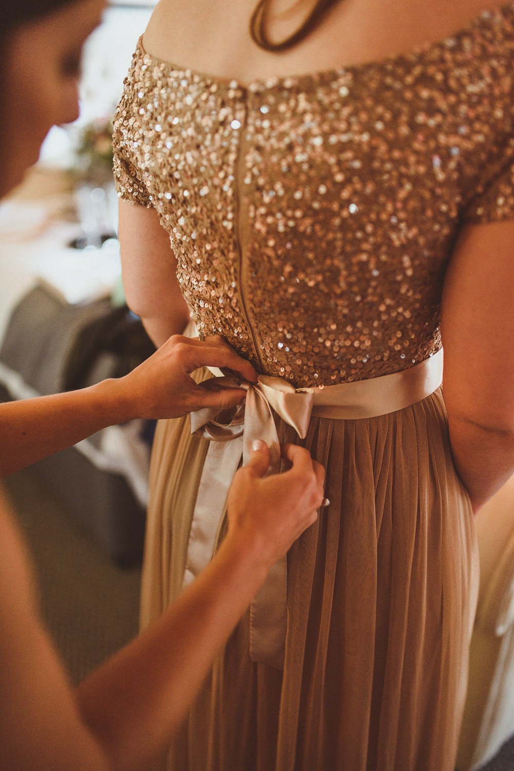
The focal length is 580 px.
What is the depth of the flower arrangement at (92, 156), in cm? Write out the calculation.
Opposite edges: (97, 119), (97, 186)
Actual size ≈ 35.0 cm
Size in pixels = 186 - 119 = 67 px
Depth = focal length · actual size / size in pixels = 580 · 35.0 / 67 = 303.0 cm
